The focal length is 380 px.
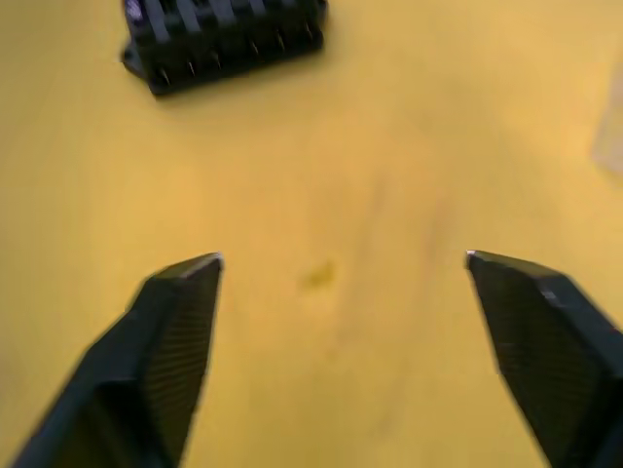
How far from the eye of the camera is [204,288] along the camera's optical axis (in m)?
0.09

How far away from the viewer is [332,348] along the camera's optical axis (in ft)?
0.50

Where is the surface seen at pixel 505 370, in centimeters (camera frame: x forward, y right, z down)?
(8.3, 4.4, 3.1)

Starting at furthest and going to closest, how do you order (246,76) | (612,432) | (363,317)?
(246,76) → (363,317) → (612,432)

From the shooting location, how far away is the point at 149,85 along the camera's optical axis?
192 mm

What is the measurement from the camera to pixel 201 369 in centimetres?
8.3

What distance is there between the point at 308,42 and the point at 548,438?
0.20 metres

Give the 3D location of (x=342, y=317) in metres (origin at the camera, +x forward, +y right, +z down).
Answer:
(0.163, 0.014, 0.037)

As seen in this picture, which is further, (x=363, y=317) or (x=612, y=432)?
(x=363, y=317)

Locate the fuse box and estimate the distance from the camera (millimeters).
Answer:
(222, 34), 185 millimeters

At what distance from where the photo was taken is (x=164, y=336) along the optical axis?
64 mm

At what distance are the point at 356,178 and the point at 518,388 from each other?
0.413 ft

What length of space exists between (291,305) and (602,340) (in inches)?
4.62

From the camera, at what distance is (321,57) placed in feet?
0.68

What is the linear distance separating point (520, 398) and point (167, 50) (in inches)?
7.72

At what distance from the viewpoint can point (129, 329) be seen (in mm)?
63

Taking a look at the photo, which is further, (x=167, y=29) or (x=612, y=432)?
(x=167, y=29)

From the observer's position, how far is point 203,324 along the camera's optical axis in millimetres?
87
